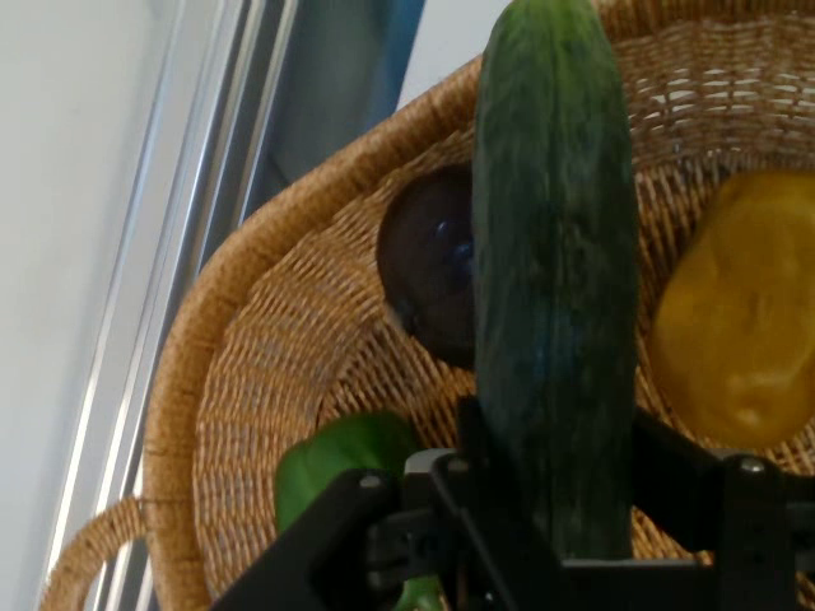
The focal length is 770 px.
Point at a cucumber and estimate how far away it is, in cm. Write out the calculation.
Location: (553, 178)
Edges: (474, 279), (637, 279)
Size in the image = 637 - 474 = 163 px
Real size ≈ 3.2 cm
Depth = focal length × real size / size in the image = 770 × 3.2 / 163 = 15.1 cm
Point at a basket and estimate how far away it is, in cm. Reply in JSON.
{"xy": [284, 344], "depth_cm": 35.4}
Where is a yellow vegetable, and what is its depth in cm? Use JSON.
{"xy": [734, 325], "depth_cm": 23.9}
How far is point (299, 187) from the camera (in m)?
0.294
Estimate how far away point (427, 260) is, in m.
0.263
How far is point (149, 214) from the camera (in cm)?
47.3
